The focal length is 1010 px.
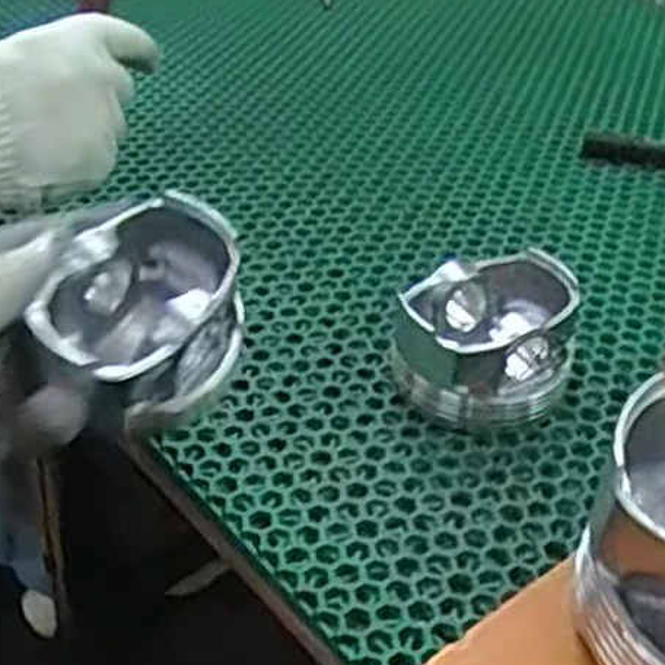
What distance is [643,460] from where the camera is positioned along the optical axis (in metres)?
0.255

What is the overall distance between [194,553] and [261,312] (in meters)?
0.613

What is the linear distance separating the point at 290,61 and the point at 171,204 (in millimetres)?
417

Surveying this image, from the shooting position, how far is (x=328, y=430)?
455 millimetres

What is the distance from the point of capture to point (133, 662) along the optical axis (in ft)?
3.652

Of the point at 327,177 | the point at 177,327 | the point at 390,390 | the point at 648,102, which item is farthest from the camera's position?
the point at 648,102

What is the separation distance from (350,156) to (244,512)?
1.010ft

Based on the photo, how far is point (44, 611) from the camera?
3.605ft

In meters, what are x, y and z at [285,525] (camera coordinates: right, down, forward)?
(-0.020, 0.078, 0.412)

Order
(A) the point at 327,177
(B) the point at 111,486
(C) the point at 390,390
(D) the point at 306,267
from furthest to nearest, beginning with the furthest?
(B) the point at 111,486 > (A) the point at 327,177 > (D) the point at 306,267 > (C) the point at 390,390

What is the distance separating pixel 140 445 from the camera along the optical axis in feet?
1.436

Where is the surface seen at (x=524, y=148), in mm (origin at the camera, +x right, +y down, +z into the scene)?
(125, -121, 665)

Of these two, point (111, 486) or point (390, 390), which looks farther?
point (111, 486)

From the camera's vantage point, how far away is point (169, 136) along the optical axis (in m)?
0.647

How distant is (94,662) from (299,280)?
2.393ft

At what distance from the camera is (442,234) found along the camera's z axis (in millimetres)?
585

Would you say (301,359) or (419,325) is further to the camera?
(301,359)

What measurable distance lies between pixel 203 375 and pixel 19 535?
620mm

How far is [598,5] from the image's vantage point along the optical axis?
88.4cm

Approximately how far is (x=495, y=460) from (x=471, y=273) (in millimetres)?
87

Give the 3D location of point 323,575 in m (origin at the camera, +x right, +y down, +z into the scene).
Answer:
(-0.004, 0.093, 0.393)

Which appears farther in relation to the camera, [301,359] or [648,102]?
[648,102]

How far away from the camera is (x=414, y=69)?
0.782m
